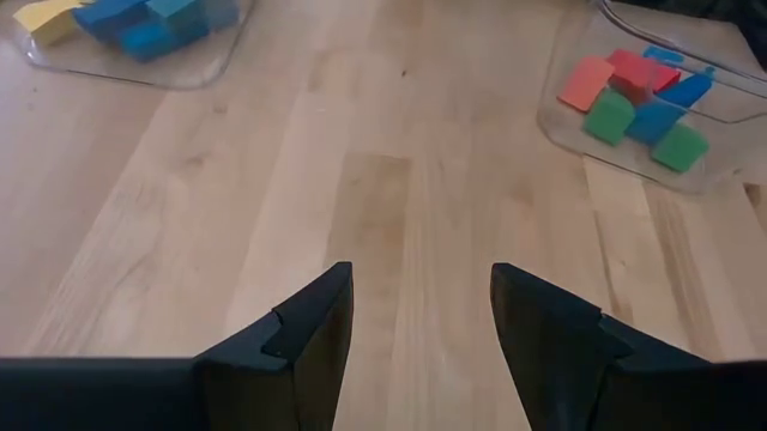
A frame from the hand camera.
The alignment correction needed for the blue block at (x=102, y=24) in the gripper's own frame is 22 centimetres to the left and 9 centimetres up.
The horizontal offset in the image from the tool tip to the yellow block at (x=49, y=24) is 26 centimetres to the left.
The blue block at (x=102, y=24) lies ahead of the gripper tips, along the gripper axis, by 22 centimetres.
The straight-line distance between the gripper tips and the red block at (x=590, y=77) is 31 centimetres.
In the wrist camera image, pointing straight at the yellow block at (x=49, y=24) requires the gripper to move up.
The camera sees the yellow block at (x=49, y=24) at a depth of 28 centimetres.
